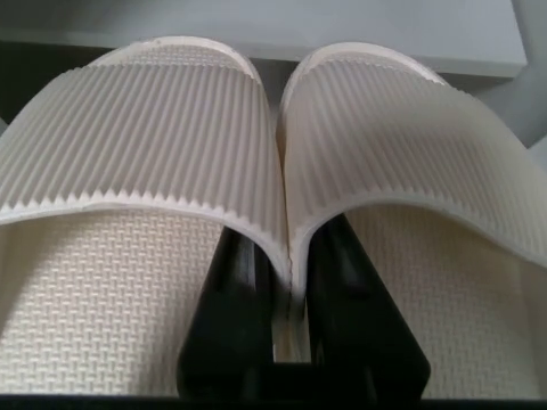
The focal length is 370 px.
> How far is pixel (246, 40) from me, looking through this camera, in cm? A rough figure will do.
22
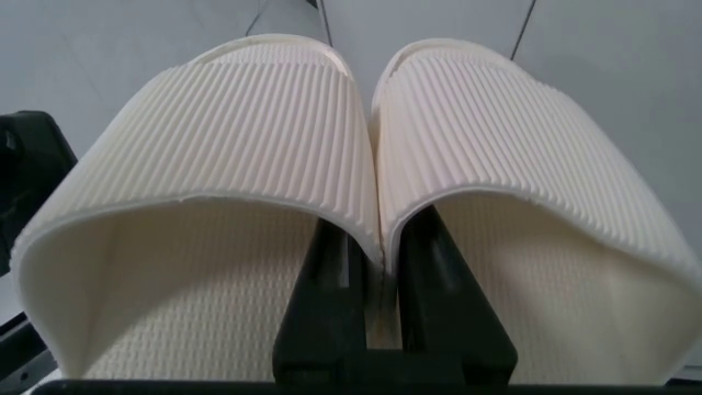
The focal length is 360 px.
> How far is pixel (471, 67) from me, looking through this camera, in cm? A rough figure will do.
14
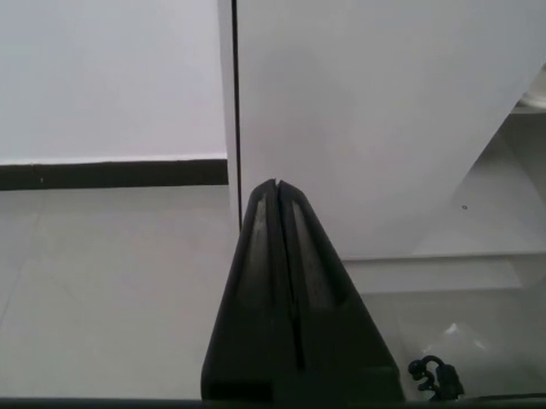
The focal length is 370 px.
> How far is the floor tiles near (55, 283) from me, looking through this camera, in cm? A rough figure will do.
69
